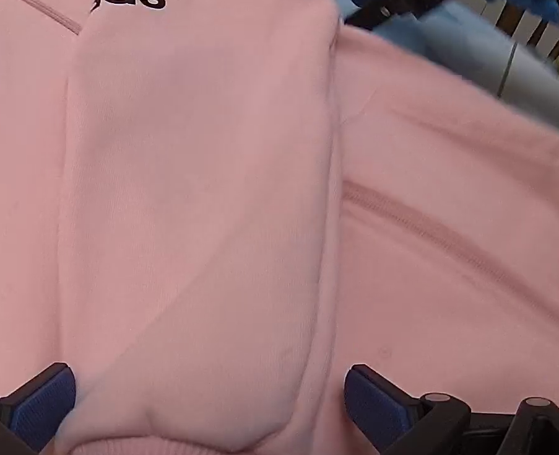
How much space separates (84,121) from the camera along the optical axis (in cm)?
15.9

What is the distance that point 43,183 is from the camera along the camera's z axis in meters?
0.161

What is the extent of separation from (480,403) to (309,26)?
0.190 metres

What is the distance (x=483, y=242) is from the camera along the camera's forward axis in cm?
17.8

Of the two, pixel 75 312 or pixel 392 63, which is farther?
pixel 392 63

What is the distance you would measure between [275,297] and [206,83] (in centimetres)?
9.9

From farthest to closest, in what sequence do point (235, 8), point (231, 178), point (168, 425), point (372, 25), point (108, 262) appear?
point (372, 25) → point (235, 8) → point (231, 178) → point (108, 262) → point (168, 425)

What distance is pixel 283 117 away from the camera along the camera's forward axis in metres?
0.186

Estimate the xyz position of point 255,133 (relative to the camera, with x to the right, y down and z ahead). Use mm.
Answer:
(-9, -37, 179)

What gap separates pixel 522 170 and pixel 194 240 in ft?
0.532

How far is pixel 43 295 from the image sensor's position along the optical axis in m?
0.142

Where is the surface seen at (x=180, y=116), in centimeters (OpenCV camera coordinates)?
(-3.8, -4.4, 17.5)

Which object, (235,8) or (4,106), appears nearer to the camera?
(4,106)

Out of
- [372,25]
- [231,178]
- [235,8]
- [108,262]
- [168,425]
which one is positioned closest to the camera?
[168,425]

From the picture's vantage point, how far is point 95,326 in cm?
12.9

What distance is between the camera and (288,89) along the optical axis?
0.642 ft

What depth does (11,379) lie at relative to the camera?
125 mm

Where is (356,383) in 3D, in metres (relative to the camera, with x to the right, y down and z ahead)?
(0.023, 0.044, 0.127)

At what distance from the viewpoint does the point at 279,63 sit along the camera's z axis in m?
0.205

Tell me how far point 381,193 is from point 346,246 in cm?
2.8

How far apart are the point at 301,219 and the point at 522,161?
0.415 ft

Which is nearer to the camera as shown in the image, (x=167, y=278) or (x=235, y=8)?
(x=167, y=278)

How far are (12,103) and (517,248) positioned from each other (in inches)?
9.19
